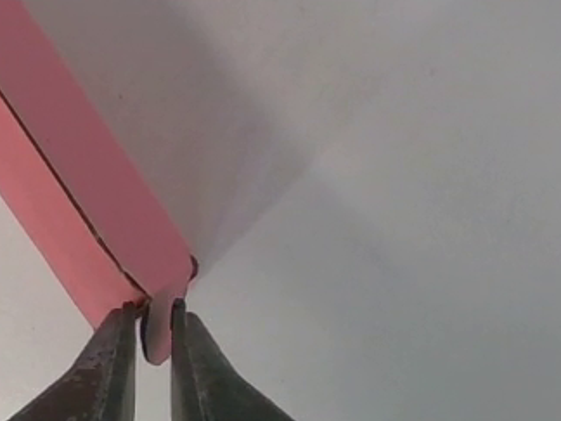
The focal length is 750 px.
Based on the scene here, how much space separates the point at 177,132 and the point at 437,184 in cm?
8.6

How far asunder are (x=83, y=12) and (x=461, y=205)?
0.453 ft

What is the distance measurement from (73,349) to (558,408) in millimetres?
158

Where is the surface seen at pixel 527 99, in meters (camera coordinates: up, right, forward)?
(0.036, 0.079, 0.260)

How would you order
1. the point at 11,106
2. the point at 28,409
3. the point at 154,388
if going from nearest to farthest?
the point at 28,409, the point at 11,106, the point at 154,388

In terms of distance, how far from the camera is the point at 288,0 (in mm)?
251

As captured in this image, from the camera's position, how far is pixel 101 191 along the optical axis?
0.467 feet

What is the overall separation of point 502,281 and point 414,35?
3.35 inches

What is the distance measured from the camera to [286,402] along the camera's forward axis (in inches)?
9.53

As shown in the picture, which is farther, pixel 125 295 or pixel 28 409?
pixel 125 295

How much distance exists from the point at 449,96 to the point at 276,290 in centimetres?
8.5

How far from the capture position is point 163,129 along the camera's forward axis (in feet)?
0.793

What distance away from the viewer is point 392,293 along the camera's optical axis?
0.819 feet

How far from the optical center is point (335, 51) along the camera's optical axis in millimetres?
252

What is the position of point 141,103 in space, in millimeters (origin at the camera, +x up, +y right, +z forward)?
(35, -46, 241)

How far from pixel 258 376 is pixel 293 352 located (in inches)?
0.54

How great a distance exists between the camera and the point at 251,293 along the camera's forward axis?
24.3 centimetres

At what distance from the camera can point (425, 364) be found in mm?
250

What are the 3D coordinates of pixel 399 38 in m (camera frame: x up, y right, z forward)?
(0.056, 0.037, 0.255)

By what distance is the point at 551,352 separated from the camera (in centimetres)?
25.6

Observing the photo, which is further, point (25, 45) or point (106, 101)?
point (106, 101)

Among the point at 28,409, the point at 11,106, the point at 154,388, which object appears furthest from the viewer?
the point at 154,388

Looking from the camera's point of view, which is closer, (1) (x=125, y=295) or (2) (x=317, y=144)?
(1) (x=125, y=295)
